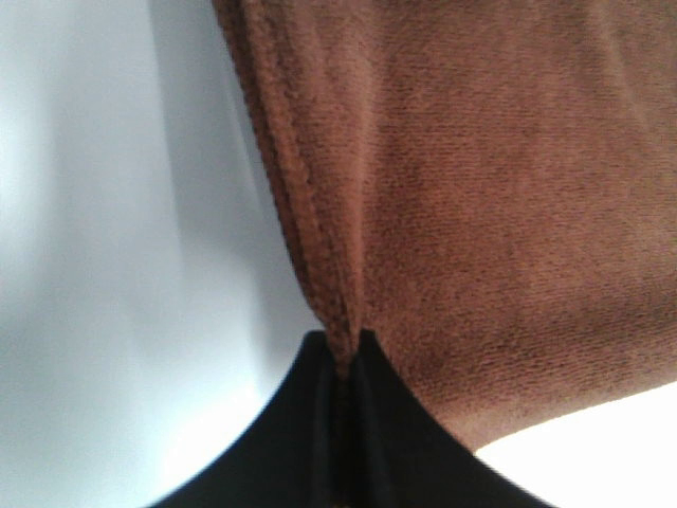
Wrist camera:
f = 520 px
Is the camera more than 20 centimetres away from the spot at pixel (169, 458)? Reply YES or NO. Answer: NO
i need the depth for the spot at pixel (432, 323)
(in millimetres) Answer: 152 millimetres
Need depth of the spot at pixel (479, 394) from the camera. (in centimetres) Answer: 15.4 centimetres
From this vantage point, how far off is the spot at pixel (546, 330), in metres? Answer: 0.167 metres
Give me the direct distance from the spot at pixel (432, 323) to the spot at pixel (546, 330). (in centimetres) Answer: 4.2 centimetres
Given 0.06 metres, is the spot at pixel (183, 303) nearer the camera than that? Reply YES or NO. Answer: NO
